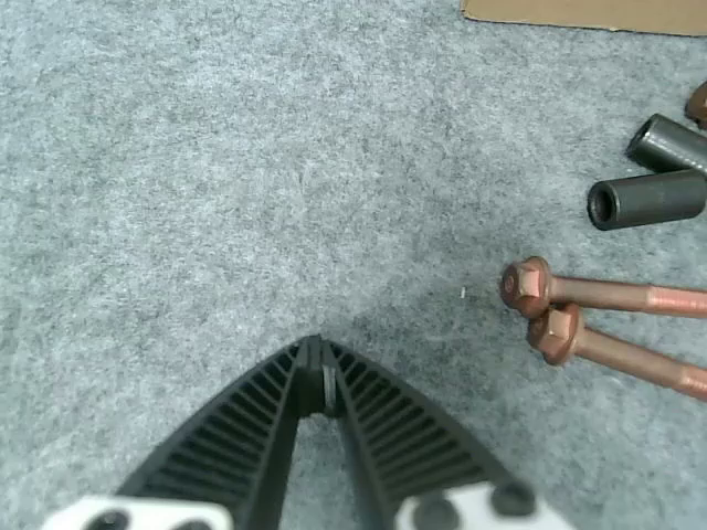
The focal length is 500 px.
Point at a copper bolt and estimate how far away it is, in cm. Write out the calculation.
Pixel: (531, 287)
Edges: (500, 287), (666, 287)
Size in the image = 666 - 500 = 166 px
Real size ≈ 5.5 cm
Distance from the camera = focal length × real size / size in the image = 500 × 5.5 / 166 = 16.6 cm
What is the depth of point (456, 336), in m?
0.166
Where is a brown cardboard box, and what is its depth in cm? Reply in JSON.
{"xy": [656, 19], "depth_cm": 21.3}
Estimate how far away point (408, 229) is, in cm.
17.9
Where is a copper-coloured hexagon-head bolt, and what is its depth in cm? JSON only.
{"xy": [696, 109], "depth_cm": 19.7}
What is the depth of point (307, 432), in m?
0.153
